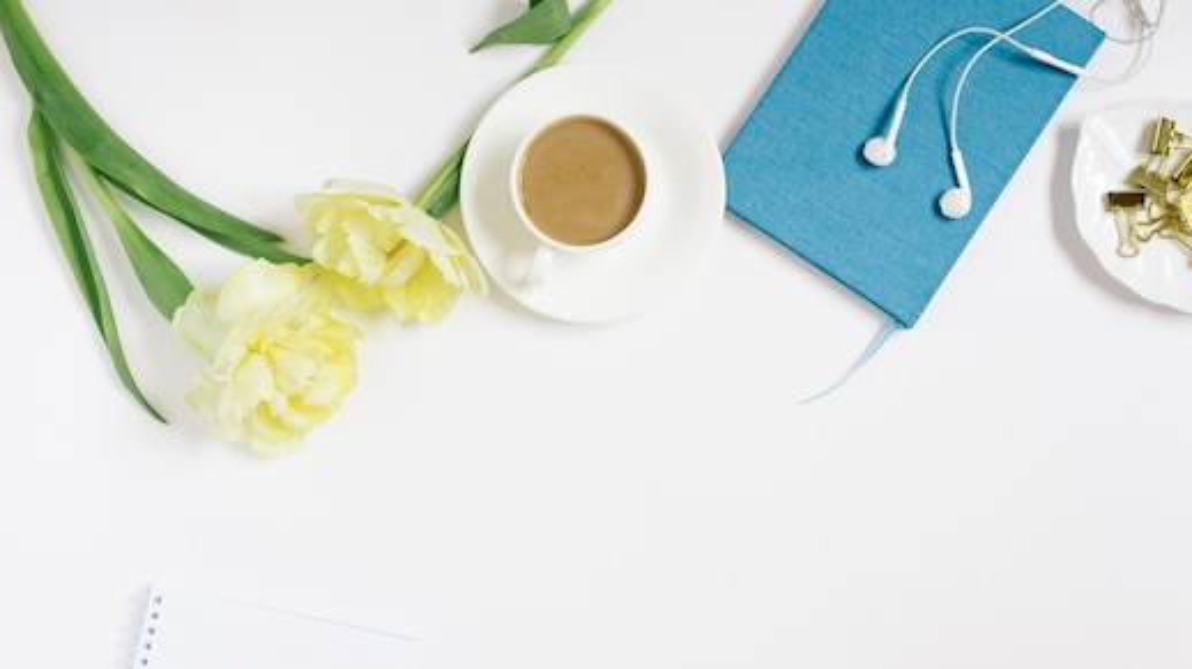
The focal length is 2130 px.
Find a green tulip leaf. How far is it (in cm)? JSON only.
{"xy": [79, 247], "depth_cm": 111.9}
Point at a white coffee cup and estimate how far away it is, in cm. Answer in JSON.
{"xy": [576, 189], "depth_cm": 110.6}
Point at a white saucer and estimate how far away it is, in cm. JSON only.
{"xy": [659, 221], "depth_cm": 112.7}
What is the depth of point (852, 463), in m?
1.154
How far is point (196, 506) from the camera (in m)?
1.137
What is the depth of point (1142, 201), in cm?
114.3
